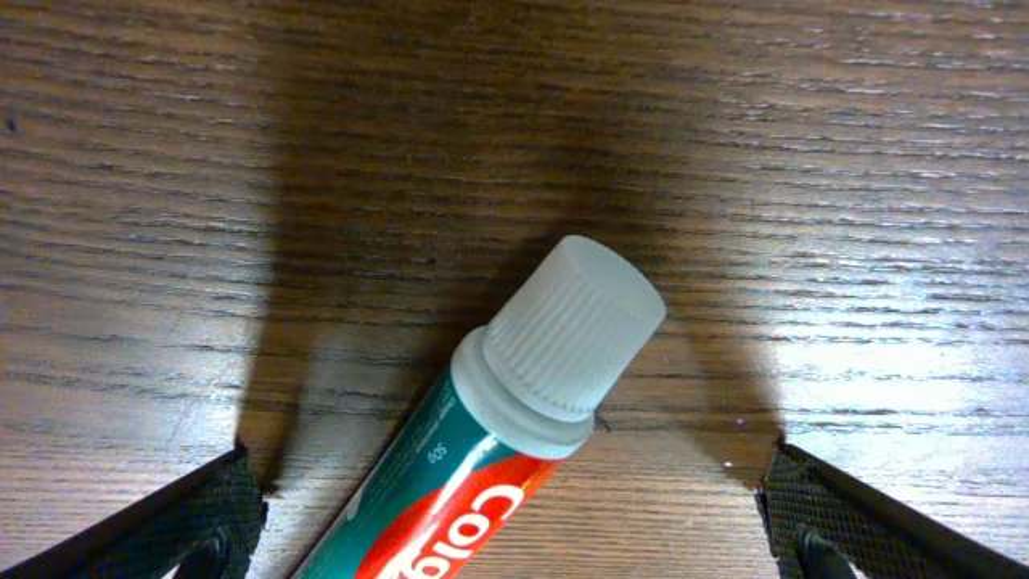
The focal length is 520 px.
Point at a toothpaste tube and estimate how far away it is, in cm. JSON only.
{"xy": [502, 420], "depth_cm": 6.6}
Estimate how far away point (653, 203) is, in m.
0.074
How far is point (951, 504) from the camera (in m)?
0.102
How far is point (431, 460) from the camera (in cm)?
7.1
